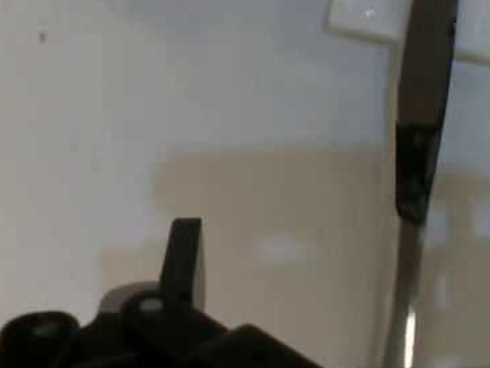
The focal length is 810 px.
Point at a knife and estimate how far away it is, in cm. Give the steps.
Pixel: (428, 40)
Edge pixels: (398, 112), (443, 118)
Size in the image = √((443 − 398)² + (118 − 112)²) = 45 px
True size ≈ 1.5 cm
Distance = focal length × true size ÷ size in the image = 810 × 1.5 ÷ 45 = 27.0 cm
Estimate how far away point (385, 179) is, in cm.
29.6
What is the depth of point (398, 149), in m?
0.29
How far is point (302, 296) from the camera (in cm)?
30.3
